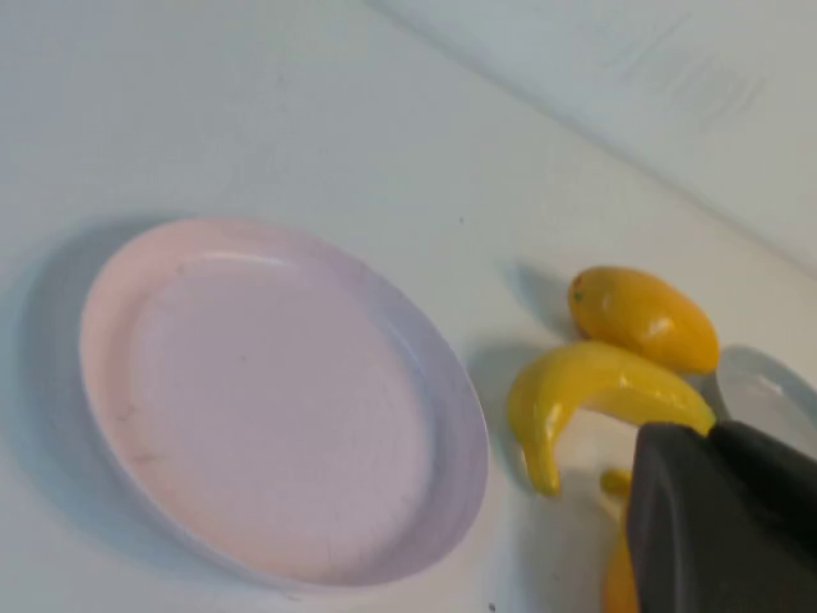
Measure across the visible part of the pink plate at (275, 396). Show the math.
Real size ≈ 18.3 cm
Opposite edges: (151, 229), (410, 574)
Apparent size = sqrt((410 - 151)^2 + (574 - 229)^2) = 431 px
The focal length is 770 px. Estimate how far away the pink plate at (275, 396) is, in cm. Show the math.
Distance from the camera = focal length * real size / apparent size = 770 * 18.3 / 431 = 32.7 cm
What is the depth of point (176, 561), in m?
0.270
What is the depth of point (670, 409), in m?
0.457
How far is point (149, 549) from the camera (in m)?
0.267
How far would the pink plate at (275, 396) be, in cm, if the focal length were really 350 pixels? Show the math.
Distance from the camera = focal length * real size / apparent size = 350 * 18.3 / 431 = 14.9 cm
